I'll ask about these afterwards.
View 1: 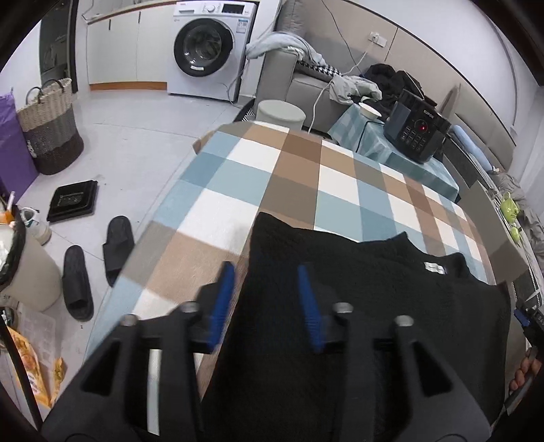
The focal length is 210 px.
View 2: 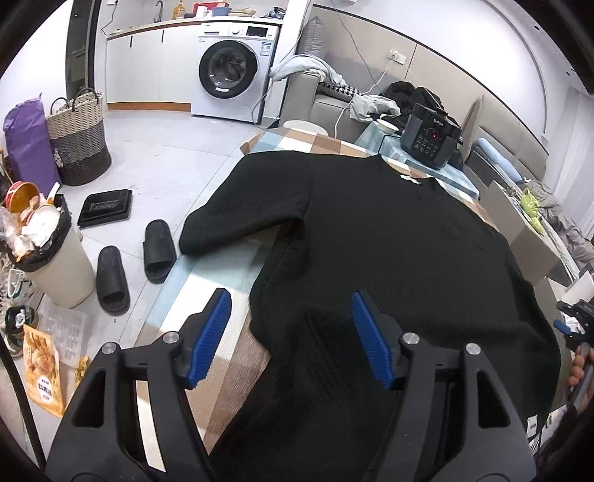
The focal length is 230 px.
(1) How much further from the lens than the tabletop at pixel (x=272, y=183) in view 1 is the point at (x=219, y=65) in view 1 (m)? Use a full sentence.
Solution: Along the optical axis, the point at (x=219, y=65) in view 1 is offset behind the tabletop at pixel (x=272, y=183) in view 1 by 0.905m.
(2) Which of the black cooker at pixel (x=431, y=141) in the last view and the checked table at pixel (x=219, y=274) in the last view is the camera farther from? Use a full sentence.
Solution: Of the black cooker at pixel (x=431, y=141) in the last view and the checked table at pixel (x=219, y=274) in the last view, the one farther from the camera is the black cooker.
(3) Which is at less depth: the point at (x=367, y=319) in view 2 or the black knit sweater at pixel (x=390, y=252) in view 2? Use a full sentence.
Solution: Looking at the point at (x=367, y=319) in view 2 and the black knit sweater at pixel (x=390, y=252) in view 2, the camera sits closer to the point at (x=367, y=319) in view 2.
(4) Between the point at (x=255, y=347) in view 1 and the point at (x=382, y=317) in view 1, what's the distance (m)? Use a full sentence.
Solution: As the crow flies, the point at (x=255, y=347) in view 1 to the point at (x=382, y=317) in view 1 is 0.116m.
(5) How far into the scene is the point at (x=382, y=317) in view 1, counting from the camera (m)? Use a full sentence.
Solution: Relative to the camera, the point at (x=382, y=317) in view 1 sits at a depth of 0.152m.
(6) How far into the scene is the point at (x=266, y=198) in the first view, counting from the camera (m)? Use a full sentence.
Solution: The distance between the lens and the point at (x=266, y=198) in the first view is 0.232m.
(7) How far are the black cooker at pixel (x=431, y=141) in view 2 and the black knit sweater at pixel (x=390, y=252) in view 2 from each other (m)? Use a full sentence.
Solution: The vector from the black cooker at pixel (x=431, y=141) in view 2 to the black knit sweater at pixel (x=390, y=252) in view 2 has a length of 0.836m.
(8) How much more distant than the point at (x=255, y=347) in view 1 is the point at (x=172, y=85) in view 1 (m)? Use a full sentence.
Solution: Compared with the point at (x=255, y=347) in view 1, the point at (x=172, y=85) in view 1 is farther from the lens by 1.226m.
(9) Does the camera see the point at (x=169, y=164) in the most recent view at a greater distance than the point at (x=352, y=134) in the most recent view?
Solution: nope
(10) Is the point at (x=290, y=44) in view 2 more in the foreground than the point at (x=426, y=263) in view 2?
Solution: nope
